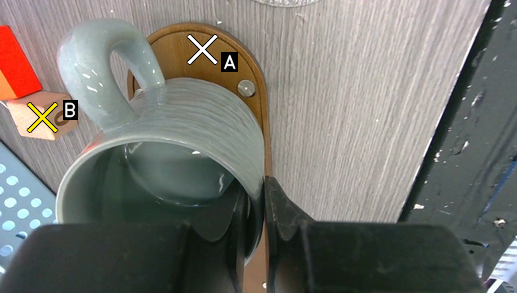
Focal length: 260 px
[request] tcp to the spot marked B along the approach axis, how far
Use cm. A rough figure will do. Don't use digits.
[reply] Seven centimetres
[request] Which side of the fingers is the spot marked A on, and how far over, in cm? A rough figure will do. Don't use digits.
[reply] Left three centimetres
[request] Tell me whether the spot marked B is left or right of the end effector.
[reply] Left
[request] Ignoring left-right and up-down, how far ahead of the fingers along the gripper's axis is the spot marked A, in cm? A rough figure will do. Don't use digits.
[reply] Eight centimetres
